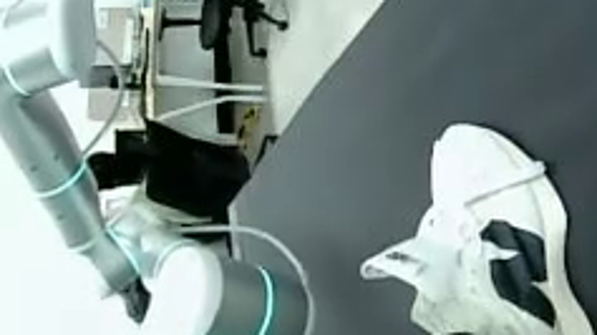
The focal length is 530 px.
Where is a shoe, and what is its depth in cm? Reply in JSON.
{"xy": [487, 255], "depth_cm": 41.6}
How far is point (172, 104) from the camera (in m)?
3.535
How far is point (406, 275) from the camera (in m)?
0.386
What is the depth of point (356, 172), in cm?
75.1
